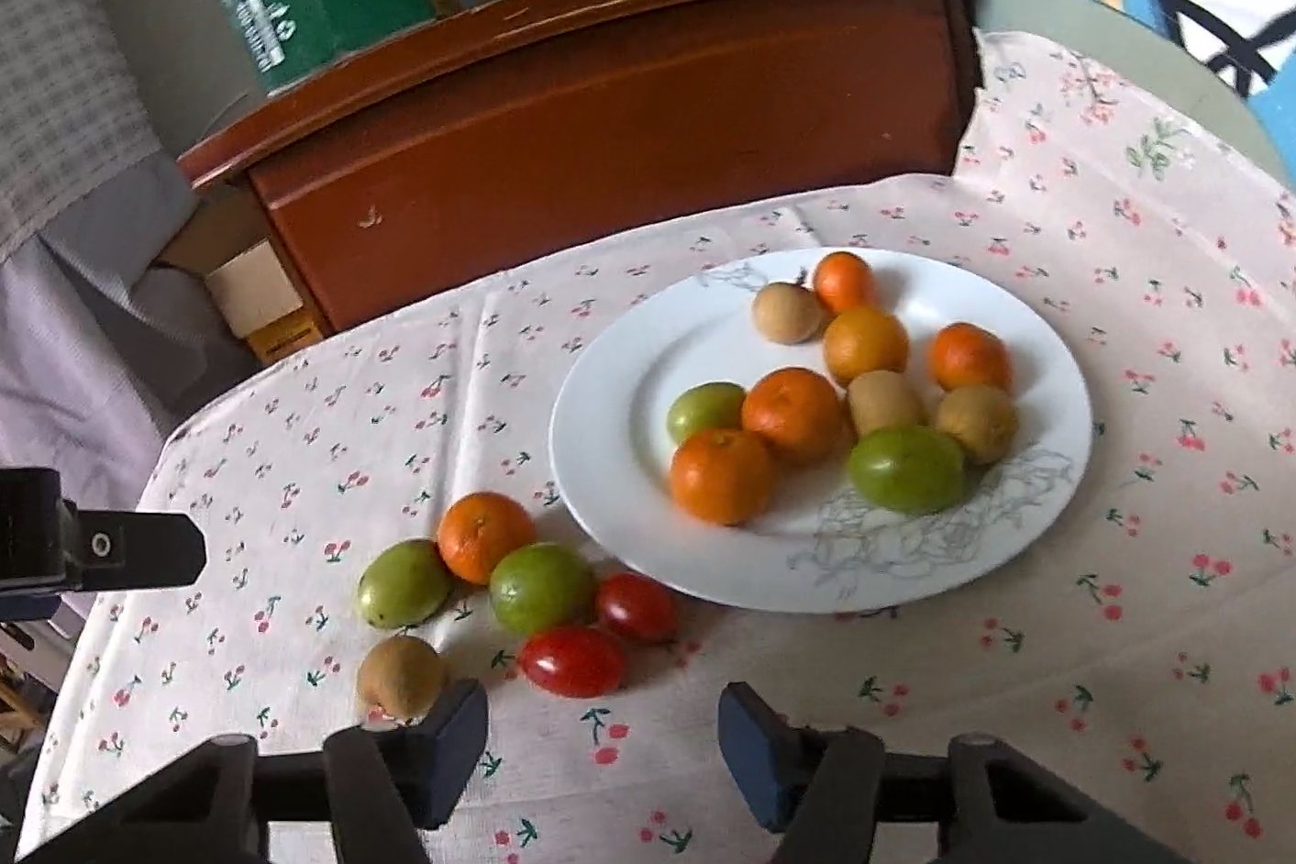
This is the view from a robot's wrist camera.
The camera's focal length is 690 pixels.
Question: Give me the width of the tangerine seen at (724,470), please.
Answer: 3.3cm

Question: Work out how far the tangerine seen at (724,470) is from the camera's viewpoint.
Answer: 20.1cm

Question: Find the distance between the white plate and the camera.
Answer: 19.2cm

